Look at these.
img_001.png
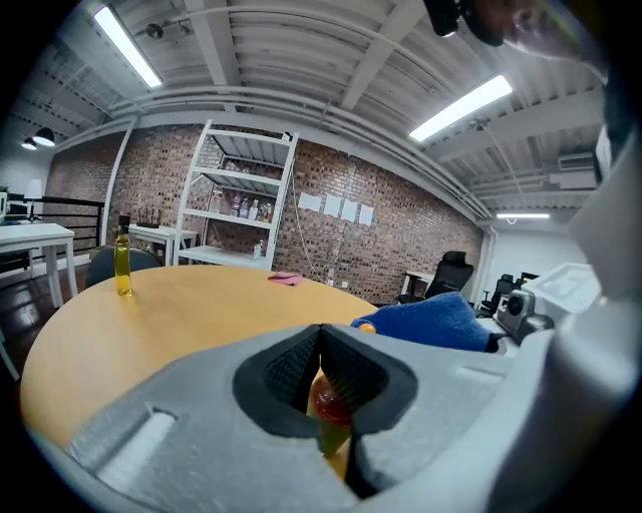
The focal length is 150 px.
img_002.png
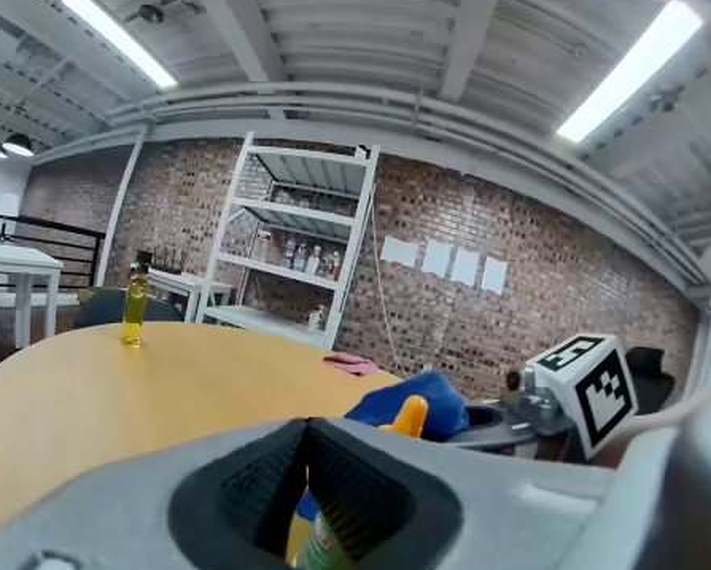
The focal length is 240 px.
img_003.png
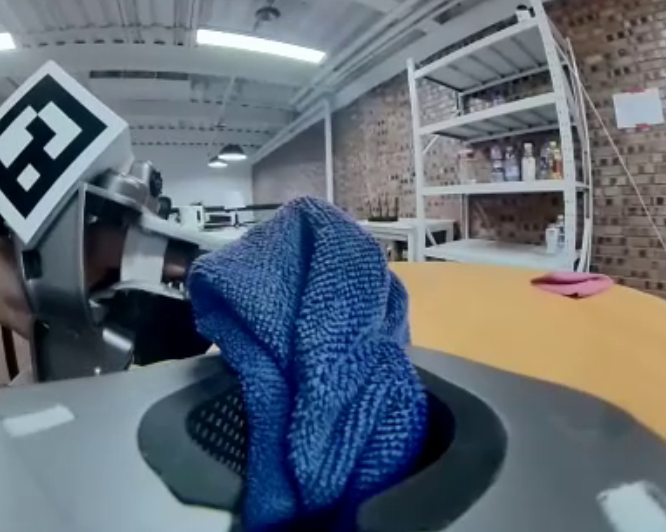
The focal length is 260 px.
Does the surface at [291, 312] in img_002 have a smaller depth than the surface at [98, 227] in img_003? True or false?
False.
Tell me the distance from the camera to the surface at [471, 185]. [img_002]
Approx. 2.19 m.
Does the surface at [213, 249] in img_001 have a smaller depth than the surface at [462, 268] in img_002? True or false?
True.
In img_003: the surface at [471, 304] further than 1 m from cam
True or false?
False.
